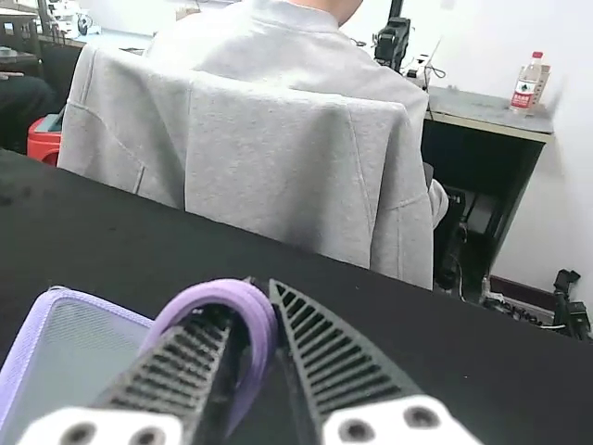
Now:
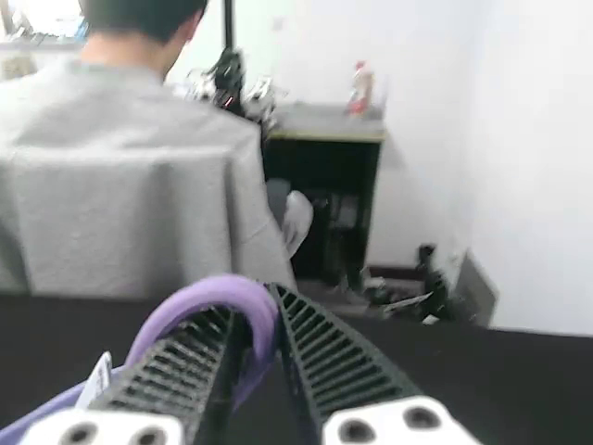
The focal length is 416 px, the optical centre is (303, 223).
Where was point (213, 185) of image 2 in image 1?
[376, 141]
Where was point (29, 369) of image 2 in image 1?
[174, 278]
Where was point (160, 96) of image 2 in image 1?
[337, 44]
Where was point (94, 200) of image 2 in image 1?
[258, 135]
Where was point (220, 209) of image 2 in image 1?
[376, 167]
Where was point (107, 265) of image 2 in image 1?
[255, 202]
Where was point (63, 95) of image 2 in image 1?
[247, 29]
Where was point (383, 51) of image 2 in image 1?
[568, 42]
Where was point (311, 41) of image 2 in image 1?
[485, 22]
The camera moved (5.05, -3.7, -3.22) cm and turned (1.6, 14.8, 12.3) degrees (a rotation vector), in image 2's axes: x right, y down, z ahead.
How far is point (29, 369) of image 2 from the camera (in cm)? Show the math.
In image 1: (174, 278)
Lens distortion: small
With the camera's turn undone = (174, 278) rotated by (-1.6, -14.8, -12.3) degrees = (62, 339)
Disparity in x = 62 - 29 = 33 px
Pixels from centre = 62 - 303 = -241 px
Depth = (focal length * move right - pixels from centre * move ahead) / disparity = (416 * 5.05 - (-241) * (-3.22)) / 33 = (2100.8 - 776.02) / 33 = 1324.78 / 33 = 40.1 cm
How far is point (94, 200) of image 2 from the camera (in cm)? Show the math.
In image 1: (258, 135)
Lens distortion: small
With the camera's turn undone = (258, 135) rotated by (-1.6, -14.8, -12.3) degrees = (127, 166)
Disparity in y = 166 - 200 = -34 px
Pixels from centre = 166 - 223 = -57 px
Depth = (focal length * move down - pixels from centre * move ahead) / disparity = (416 * (-3.7) - (-57) * (-3.22)) / (-34) = (-1539.2 - 183.54) / (-34) = -1722.74 / (-34) = 50.7 cm
